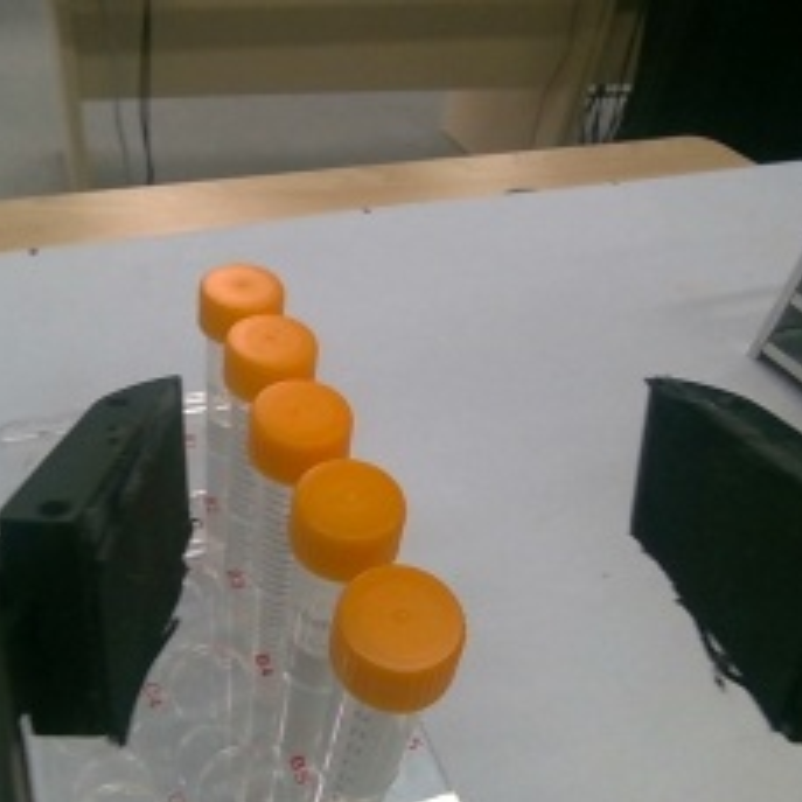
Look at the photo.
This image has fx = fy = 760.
The orange cap @ (401, 618) measures 20 mm across.
